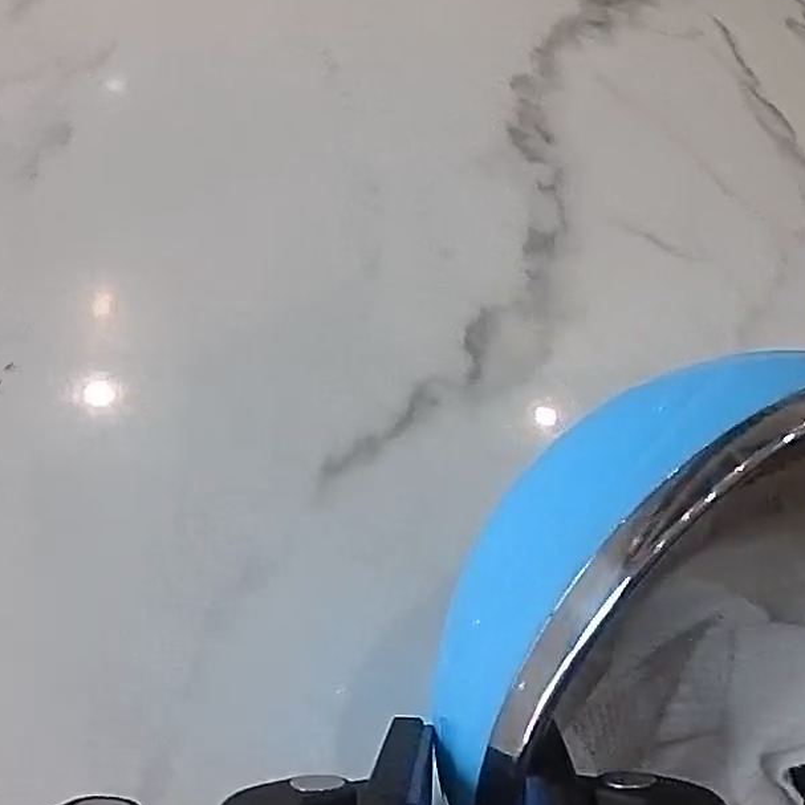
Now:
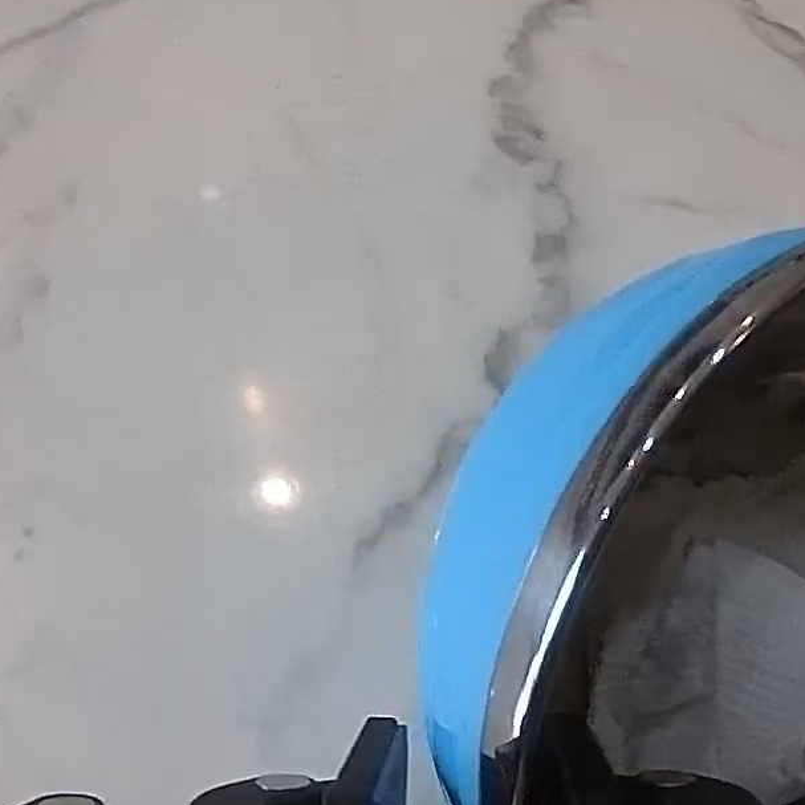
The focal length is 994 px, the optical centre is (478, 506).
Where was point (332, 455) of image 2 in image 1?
[311, 377]
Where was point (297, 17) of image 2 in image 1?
out of view
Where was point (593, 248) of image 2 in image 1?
[577, 256]
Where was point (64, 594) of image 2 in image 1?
[34, 438]
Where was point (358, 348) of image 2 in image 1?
[354, 284]
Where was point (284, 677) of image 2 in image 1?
[237, 571]
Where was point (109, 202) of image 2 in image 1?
[142, 72]
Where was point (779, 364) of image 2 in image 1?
moved
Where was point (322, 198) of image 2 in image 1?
[344, 134]
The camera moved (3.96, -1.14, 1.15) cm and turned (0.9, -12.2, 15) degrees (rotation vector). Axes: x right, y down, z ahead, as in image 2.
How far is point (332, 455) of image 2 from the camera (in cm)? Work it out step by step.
In image 1: (311, 377)
Lens distortion: small
Corrected for the turn = (311, 377) rotated by (-0.9, 12.2, -15) degrees = (497, 414)
Parallax in x = 497 - 332 = 165 px
Pixels from centre = 497 - 478 = 19 px
Depth = (focal length × move right - pixels from centre × move ahead) / parallax = (994 × 3.96 - 19 × 1.15) / 165 = (3936.24 - 21.85) / 165 = 3914.39 / 165 = 23.7 cm
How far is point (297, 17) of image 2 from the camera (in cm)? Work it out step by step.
In image 1: out of view, so can't triangulate
Estimated depth ≈ 34.7 cm
